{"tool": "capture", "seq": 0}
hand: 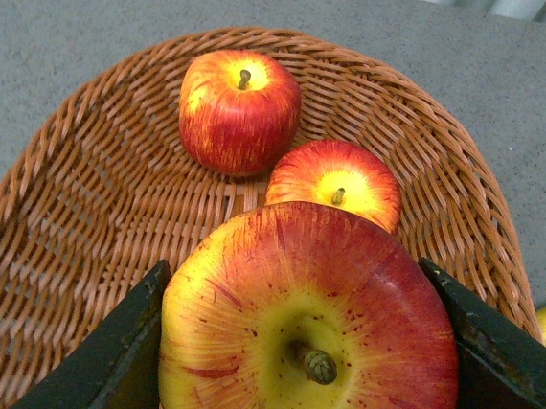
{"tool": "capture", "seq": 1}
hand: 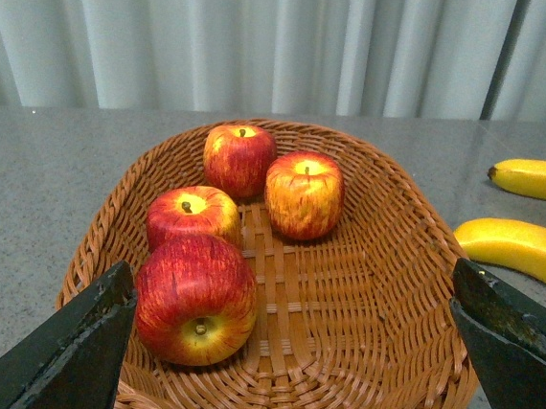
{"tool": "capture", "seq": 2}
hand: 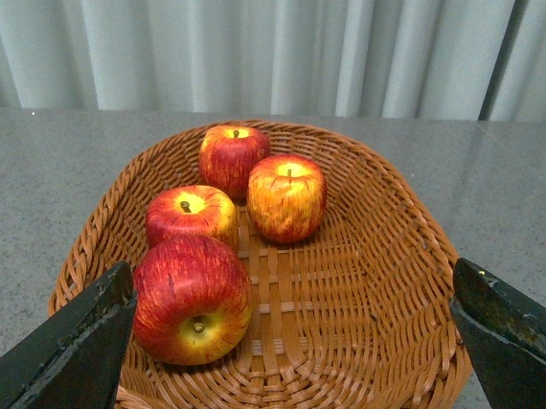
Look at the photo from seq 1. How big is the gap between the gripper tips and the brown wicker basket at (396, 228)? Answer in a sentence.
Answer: From the fingertips, the distance to the brown wicker basket at (396, 228) comes to 21.6 cm.
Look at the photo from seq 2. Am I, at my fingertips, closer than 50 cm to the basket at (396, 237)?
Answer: yep
